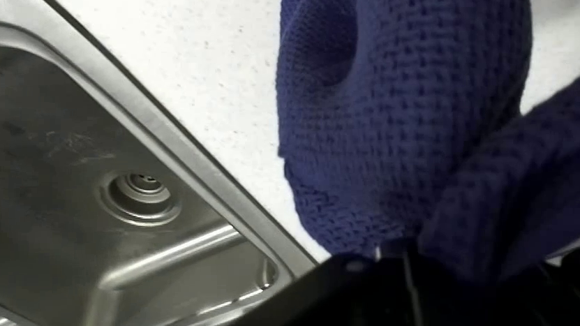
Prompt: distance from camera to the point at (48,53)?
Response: About 44.0 cm

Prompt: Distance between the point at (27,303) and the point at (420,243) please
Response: About 71.2 cm

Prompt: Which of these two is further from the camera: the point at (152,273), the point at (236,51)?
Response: The point at (152,273)

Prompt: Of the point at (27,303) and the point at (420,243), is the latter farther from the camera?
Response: Nope

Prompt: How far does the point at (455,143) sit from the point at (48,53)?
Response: About 40.1 cm

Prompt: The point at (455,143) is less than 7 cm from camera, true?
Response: Nope

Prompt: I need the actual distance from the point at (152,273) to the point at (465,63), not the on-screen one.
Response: About 61.3 cm

